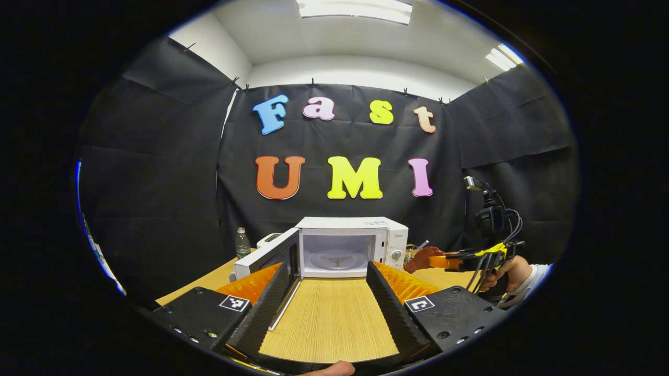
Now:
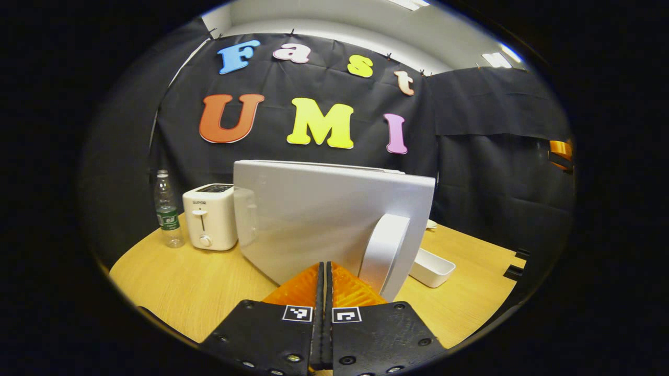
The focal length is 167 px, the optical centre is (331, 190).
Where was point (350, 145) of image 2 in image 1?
[380, 195]
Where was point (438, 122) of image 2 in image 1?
[462, 155]
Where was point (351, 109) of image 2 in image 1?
[378, 161]
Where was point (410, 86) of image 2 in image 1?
[431, 122]
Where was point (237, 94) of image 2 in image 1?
[282, 157]
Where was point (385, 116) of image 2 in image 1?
[410, 161]
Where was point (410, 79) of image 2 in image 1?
[429, 114]
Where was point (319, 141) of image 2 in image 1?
[353, 195]
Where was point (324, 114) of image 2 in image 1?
[355, 169]
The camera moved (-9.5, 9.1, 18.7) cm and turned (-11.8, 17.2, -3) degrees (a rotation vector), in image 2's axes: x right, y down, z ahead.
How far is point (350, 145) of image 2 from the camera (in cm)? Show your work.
In image 1: (380, 195)
Lens distortion: too large to triangulate
Depth ≈ 83.2 cm
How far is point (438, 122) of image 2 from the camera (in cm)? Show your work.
In image 1: (462, 155)
Lens distortion: too large to triangulate
Depth ≈ 95.8 cm
